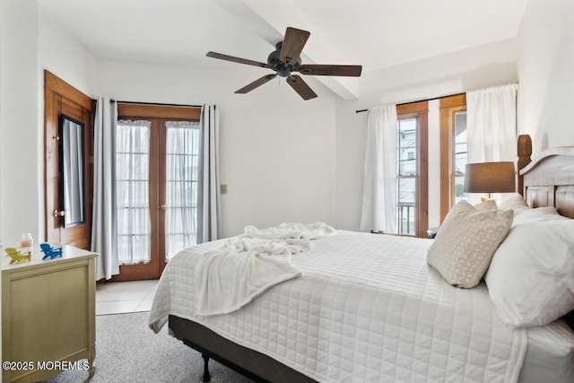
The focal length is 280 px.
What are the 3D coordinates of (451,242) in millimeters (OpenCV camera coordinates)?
(755, 234, 1299)

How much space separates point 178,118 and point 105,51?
1.05m

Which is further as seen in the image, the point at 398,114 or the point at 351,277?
the point at 398,114

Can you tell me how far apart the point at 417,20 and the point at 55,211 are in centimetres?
391

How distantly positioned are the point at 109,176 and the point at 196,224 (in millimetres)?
1168

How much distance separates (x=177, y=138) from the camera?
3699 millimetres

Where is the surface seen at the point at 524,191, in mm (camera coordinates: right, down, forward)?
(1842, 0, 2199)

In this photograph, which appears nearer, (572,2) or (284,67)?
(572,2)

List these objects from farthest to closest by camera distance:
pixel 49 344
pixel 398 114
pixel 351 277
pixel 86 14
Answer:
pixel 398 114
pixel 86 14
pixel 49 344
pixel 351 277

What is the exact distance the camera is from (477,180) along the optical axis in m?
2.43

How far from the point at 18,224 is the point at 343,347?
2.63m

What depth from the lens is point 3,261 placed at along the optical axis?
5.06 feet

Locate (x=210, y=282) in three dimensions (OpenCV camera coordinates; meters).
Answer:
(-0.42, 0.50, 1.57)

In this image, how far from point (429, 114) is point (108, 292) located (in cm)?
424

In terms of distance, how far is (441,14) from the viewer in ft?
8.46

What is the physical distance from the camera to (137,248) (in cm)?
359

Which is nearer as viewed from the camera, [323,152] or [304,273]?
[304,273]

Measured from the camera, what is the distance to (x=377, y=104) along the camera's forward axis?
368cm

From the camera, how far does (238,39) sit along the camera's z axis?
3.04 meters

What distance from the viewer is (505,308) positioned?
92 centimetres

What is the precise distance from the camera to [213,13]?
2.60 m

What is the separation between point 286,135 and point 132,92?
79.7 inches

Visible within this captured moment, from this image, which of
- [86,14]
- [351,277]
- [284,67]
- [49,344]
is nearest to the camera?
[351,277]
